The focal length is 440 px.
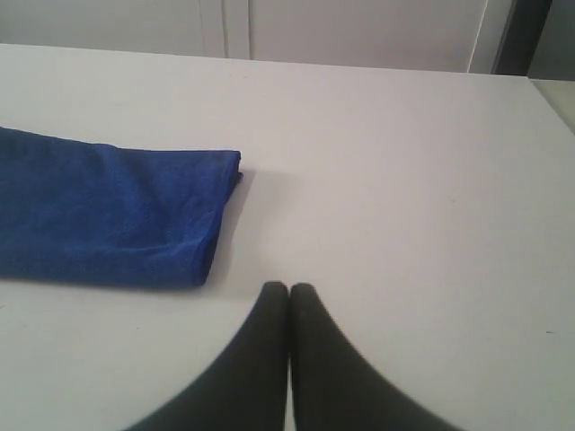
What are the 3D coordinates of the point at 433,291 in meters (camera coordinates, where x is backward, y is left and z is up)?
(-0.329, -0.109, -0.071)

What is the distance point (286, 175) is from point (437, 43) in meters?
0.559

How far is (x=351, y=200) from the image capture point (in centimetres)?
41.7

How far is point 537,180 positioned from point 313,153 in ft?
0.745

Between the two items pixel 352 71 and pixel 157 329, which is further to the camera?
pixel 352 71

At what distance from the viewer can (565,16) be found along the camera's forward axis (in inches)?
30.19

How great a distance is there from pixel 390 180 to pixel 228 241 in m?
0.178

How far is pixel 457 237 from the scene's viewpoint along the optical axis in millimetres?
377

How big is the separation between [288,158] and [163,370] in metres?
0.262

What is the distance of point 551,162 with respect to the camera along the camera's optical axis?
47.7cm

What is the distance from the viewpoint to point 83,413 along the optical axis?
0.256 m

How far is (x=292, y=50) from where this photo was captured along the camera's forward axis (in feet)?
2.882

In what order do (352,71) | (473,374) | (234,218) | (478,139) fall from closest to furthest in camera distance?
(473,374) → (234,218) → (478,139) → (352,71)

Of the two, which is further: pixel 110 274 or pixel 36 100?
pixel 36 100

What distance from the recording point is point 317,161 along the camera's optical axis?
1.553 feet

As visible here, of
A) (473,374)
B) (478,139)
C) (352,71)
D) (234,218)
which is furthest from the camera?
(352,71)

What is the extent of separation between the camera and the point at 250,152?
48.7cm

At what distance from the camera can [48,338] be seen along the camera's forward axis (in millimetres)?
294

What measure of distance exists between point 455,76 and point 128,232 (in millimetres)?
530

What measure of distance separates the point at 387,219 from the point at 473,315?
11.3 cm

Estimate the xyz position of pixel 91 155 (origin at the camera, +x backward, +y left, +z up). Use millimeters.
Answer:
(-439, 192, 39)

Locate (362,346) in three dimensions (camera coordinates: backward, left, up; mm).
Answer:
(-291, -50, -99)

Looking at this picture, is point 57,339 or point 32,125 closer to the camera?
point 57,339
